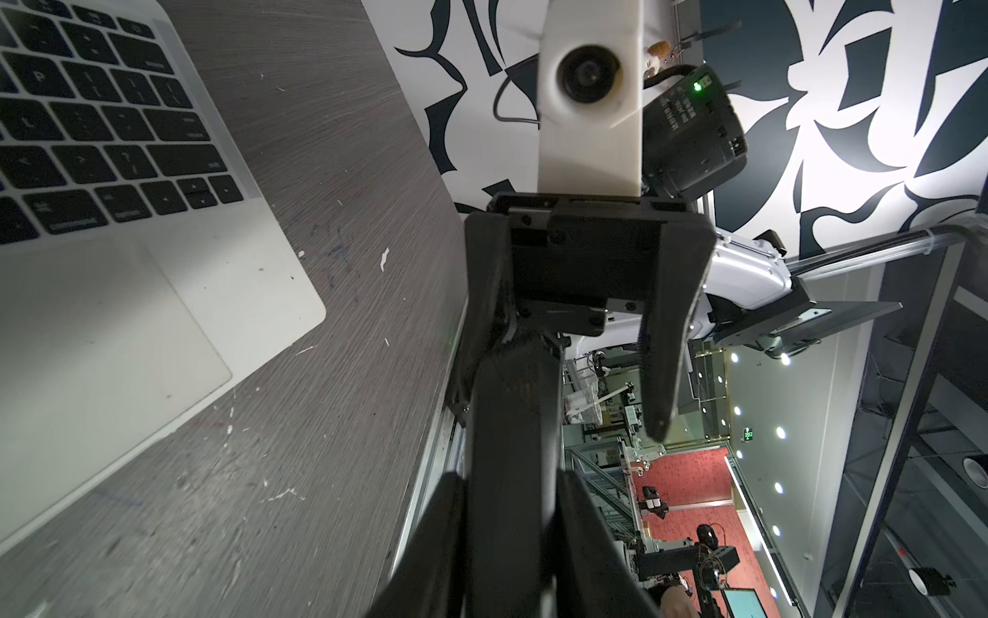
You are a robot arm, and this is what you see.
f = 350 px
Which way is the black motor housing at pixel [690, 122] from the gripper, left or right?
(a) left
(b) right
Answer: b
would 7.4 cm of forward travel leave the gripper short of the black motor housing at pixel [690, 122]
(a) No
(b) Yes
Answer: b
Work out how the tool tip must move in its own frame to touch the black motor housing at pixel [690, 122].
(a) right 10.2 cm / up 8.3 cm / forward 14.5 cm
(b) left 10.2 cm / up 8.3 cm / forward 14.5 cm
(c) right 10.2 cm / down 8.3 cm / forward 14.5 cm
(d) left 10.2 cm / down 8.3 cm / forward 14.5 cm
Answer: a
